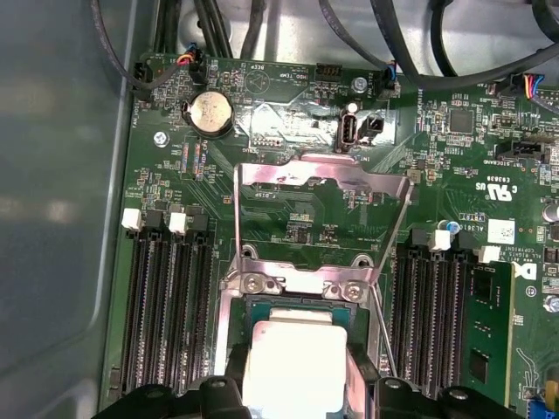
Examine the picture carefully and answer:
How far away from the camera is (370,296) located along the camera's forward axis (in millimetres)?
163

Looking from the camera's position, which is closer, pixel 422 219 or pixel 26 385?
pixel 26 385

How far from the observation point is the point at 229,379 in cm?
10.9

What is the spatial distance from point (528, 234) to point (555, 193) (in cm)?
2.4

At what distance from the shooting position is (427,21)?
0.19m

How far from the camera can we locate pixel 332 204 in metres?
0.17

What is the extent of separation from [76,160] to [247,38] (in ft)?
0.36

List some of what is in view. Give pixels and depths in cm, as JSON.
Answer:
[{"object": "cpu", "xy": [293, 358], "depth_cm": 15.1}]

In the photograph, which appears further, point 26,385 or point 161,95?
point 161,95

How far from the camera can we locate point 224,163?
0.17 m

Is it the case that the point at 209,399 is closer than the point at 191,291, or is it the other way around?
the point at 209,399

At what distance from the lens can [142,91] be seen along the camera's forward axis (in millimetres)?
164

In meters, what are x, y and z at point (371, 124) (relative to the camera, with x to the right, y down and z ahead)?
(0.044, -0.042, 0.162)

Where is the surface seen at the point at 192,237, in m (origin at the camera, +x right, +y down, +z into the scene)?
(-0.040, 0.011, 0.161)

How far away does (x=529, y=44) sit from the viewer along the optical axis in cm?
18.7

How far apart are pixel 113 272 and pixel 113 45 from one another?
10.3 centimetres

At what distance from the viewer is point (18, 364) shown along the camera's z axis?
0.11m

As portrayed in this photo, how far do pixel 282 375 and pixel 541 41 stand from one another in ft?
0.72
